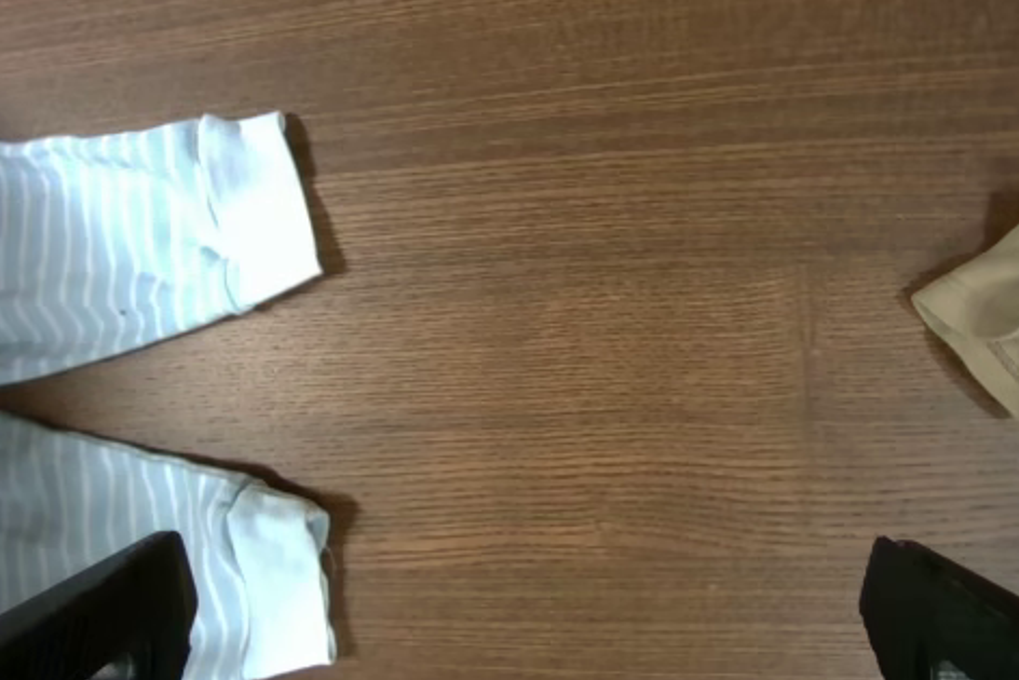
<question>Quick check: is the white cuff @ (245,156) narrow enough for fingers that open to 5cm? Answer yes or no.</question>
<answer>Yes</answer>
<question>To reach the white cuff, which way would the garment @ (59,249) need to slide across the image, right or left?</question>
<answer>right</answer>
